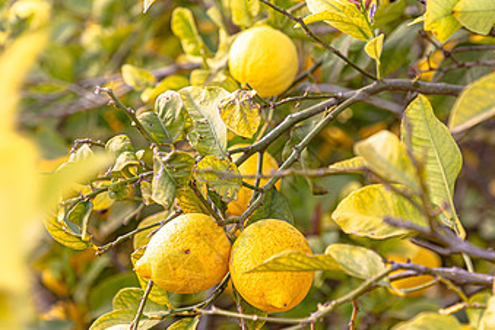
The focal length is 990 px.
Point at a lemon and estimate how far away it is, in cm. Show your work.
Location: (186, 254)
Endpoints: (137, 273), (227, 238)
Size in the image = sqrt((227 - 137)**2 + (273 - 238)**2) = 97 px
True size ~ 7.8 cm
Depth = focal length * true size / size in the image = 990 * 7.8 / 97 = 79.6 cm
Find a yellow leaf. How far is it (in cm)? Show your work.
Location: (375, 51)
Endpoints: (374, 38), (378, 76)
Size in the image = sqrt((378 - 374)**2 + (76 - 38)**2) = 38 px
True size ~ 3.4 cm
Depth = focal length * true size / size in the image = 990 * 3.4 / 38 = 88.6 cm
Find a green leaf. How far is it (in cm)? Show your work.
Location: (434, 156)
Endpoints: (416, 98), (460, 235)
Size in the image = sqrt((460 - 416)**2 + (235 - 98)**2) = 144 px
True size ~ 12.0 cm
Depth = focal length * true size / size in the image = 990 * 12.0 / 144 = 82.5 cm
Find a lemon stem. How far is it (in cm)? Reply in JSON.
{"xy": [140, 308], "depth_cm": 83.1}
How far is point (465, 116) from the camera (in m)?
0.681
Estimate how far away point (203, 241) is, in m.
0.807
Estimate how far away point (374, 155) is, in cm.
66.0
